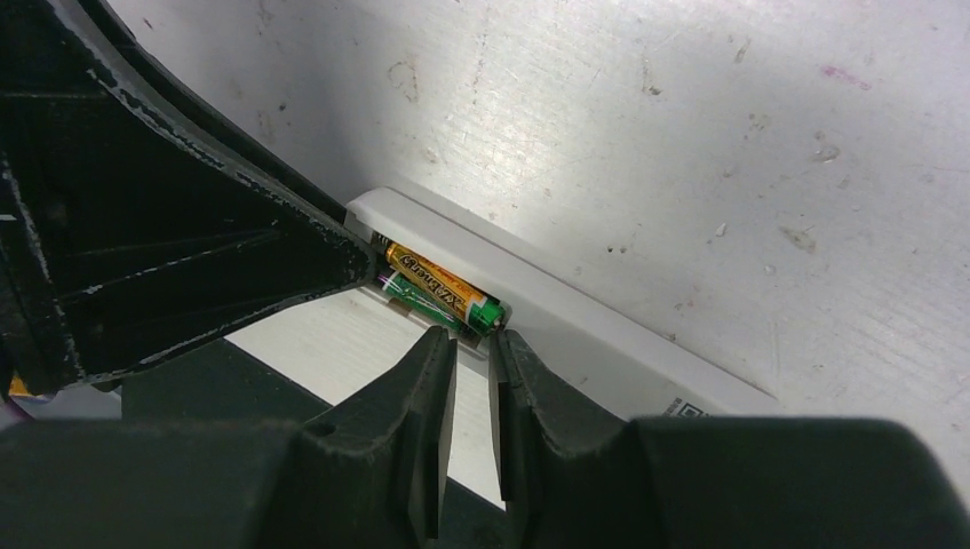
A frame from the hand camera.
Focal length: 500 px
Input: Is it wrong to say that the dark rail @ 195,400 sits right of the darker battery @ 414,300 from the camera's point of view?
[A] no
[B] yes
Output: [B] yes
Input: If a tool must reach the dark rail @ 195,400 from the side facing the darker battery @ 414,300, is that left or right, from the camera's view?
[A] right
[B] left
Output: [A] right
